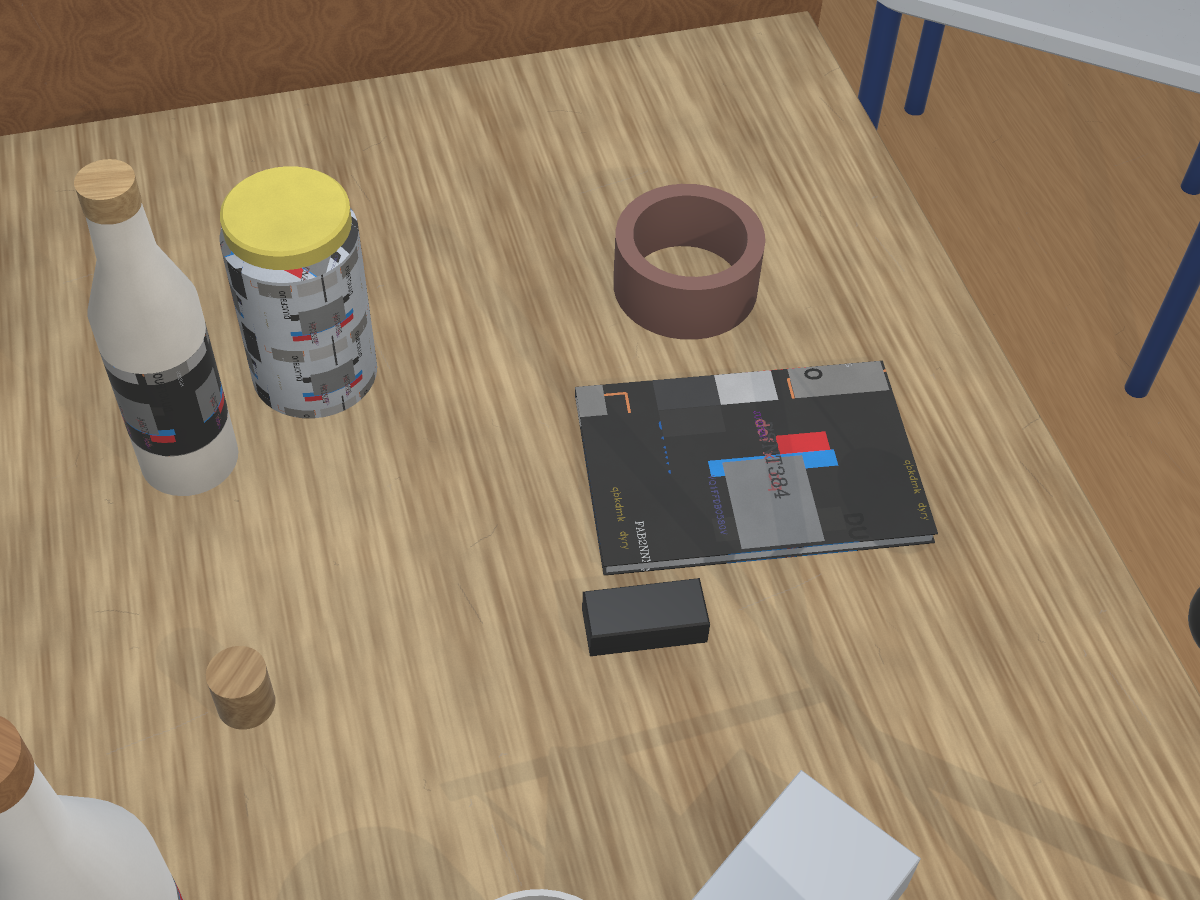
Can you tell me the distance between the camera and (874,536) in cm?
92.7

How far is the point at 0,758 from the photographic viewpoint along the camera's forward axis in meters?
0.51

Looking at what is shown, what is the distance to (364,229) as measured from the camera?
1.09m

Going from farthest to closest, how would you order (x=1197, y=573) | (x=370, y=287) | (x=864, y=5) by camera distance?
(x=864, y=5) → (x=1197, y=573) → (x=370, y=287)

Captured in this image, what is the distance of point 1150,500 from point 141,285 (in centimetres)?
126.4

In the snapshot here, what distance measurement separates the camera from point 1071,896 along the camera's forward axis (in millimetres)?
804

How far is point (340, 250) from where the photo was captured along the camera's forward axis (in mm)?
890

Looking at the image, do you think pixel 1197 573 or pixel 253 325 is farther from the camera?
pixel 1197 573

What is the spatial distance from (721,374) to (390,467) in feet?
0.72

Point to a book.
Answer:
(749,467)

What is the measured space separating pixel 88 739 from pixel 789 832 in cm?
38.2

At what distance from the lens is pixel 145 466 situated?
3.058ft

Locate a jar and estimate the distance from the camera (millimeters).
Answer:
[299,290], 885 millimeters

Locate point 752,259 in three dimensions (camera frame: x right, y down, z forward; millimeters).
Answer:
(100, -125, 1013)

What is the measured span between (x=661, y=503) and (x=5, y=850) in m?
0.48

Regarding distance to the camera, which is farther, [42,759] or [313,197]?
[313,197]

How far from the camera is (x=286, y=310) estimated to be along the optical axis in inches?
35.32

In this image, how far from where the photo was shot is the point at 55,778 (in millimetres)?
830

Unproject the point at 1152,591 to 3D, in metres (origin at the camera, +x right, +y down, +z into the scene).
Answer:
(0.593, 0.152, 1.660)
